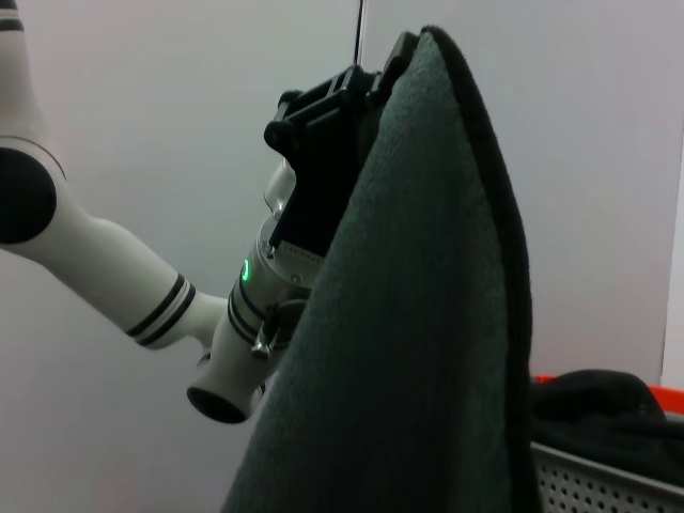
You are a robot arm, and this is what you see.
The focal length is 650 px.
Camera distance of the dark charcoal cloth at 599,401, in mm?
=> 517 millimetres
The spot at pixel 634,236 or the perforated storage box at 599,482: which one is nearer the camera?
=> the perforated storage box at 599,482
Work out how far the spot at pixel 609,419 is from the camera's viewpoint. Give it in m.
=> 0.476 metres
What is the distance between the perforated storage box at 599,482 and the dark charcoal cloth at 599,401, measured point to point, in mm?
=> 100 millimetres
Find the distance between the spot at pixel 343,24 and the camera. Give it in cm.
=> 68.8 centimetres
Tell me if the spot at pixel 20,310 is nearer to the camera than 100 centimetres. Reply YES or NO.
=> YES
